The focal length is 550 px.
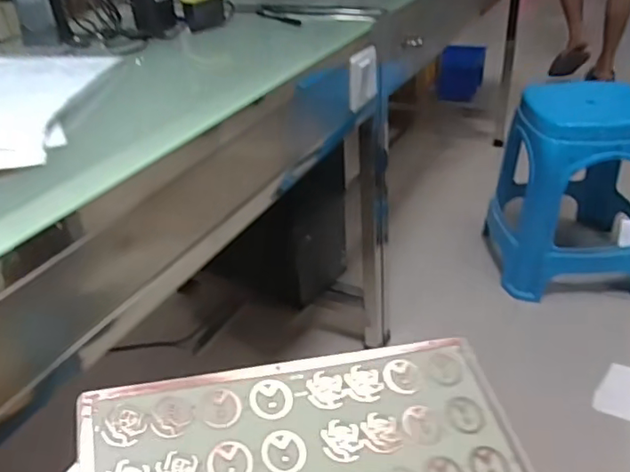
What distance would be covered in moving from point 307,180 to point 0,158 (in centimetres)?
64.3

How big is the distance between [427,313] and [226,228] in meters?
1.42

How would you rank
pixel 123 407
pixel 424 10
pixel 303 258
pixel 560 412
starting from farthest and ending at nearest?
1. pixel 560 412
2. pixel 303 258
3. pixel 424 10
4. pixel 123 407

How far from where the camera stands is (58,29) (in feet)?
2.83

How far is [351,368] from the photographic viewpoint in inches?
17.34

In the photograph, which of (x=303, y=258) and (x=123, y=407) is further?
(x=303, y=258)

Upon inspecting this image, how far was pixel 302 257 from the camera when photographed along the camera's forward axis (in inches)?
46.16

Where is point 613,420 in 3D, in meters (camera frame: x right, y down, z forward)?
(0.746, 0.462, 1.420)

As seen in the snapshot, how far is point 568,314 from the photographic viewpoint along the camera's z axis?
154.2 centimetres

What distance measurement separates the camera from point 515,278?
1404 millimetres

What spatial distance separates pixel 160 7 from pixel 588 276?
124.8 centimetres

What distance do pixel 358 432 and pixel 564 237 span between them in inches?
59.97

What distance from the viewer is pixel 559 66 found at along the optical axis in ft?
8.21

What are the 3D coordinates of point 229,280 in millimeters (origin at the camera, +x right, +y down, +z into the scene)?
(-227, 117, 1457)

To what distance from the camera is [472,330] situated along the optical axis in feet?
5.87

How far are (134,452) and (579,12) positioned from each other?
105.64 inches

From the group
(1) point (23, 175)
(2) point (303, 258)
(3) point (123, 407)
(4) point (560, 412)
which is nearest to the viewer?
(3) point (123, 407)

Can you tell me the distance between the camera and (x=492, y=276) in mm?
1748

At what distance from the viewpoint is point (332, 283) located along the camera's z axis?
1294 millimetres

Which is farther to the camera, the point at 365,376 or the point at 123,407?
the point at 365,376

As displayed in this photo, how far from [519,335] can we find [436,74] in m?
1.10

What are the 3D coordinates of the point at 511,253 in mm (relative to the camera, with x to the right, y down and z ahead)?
(489, 44, 1396)

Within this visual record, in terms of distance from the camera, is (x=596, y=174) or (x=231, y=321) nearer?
(x=231, y=321)
